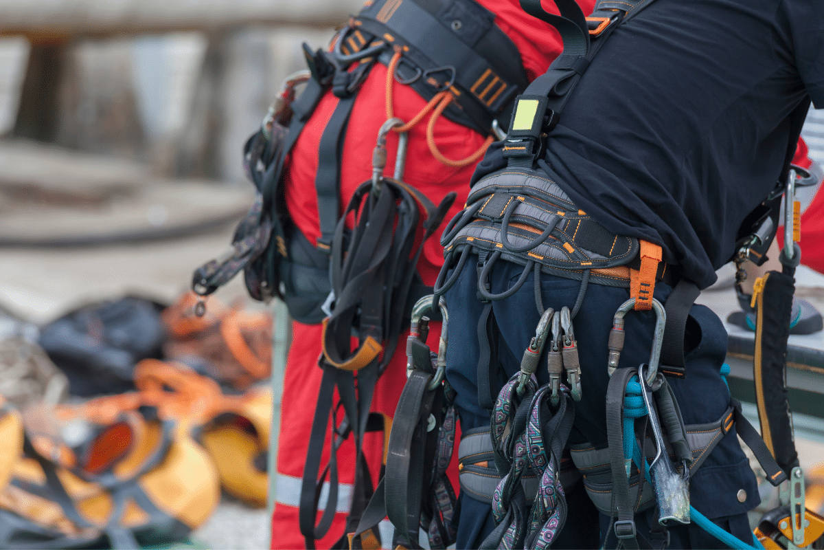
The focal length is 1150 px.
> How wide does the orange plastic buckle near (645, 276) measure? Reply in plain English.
About 3 cm.
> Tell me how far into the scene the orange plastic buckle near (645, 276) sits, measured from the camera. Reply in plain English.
Looks like 135 cm.
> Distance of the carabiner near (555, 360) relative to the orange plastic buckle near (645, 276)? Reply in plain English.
About 14 cm.
